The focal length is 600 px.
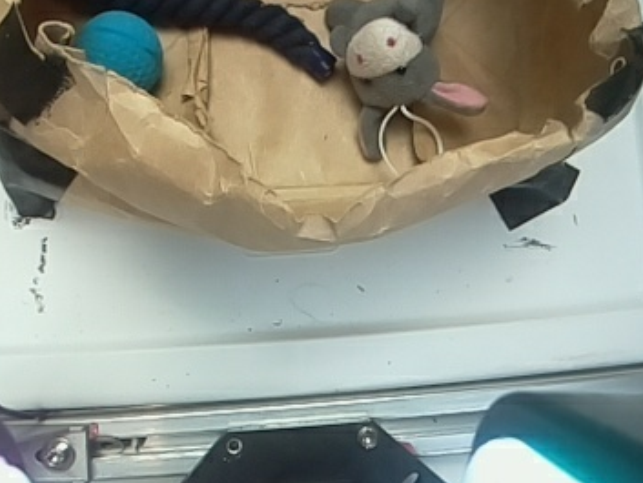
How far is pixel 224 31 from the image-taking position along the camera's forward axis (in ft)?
0.959

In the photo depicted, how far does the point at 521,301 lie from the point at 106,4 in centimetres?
24.5

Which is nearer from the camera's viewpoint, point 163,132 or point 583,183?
point 163,132

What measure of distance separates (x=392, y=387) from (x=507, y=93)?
152 millimetres

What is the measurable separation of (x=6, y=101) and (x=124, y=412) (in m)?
0.163

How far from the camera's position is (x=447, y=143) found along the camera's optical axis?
0.294 m

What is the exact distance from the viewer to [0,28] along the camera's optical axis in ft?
0.554

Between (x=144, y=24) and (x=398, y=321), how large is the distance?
0.182 metres

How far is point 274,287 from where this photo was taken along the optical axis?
0.290m

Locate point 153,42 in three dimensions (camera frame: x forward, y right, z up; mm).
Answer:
(262, -74, 90)

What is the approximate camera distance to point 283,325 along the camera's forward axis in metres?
0.289

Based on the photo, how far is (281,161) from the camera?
292 mm

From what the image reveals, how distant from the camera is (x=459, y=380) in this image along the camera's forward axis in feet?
0.979

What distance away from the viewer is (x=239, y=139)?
290mm

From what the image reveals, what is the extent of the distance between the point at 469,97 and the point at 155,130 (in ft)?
0.500

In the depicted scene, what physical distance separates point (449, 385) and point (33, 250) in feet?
0.696

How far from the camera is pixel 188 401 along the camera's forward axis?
280 mm

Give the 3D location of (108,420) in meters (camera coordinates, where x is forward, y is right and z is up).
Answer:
(0.274, -0.100, -0.085)

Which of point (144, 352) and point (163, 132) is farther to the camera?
point (144, 352)

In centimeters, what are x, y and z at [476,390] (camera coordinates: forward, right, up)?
(29.7, 7.4, -7.1)

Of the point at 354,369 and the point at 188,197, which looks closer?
the point at 188,197
